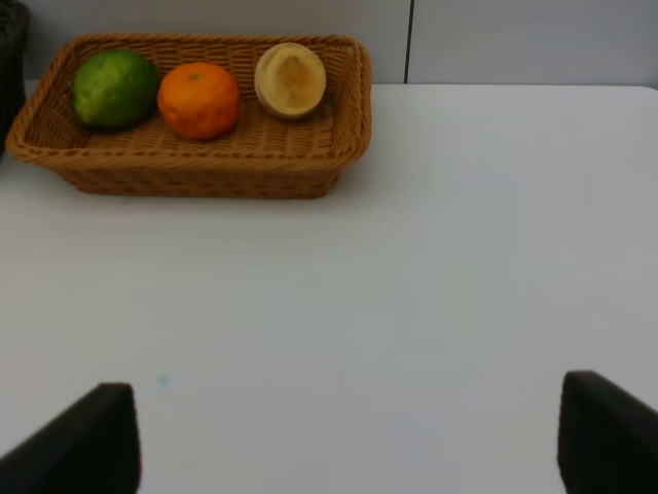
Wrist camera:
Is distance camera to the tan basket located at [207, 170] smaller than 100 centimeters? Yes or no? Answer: yes
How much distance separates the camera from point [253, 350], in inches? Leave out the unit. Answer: 18.6
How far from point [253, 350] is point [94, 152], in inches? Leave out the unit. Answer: 8.7
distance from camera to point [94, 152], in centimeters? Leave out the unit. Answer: 53.5
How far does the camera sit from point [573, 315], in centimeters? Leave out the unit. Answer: 50.0
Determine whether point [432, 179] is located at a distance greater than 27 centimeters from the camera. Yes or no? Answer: yes
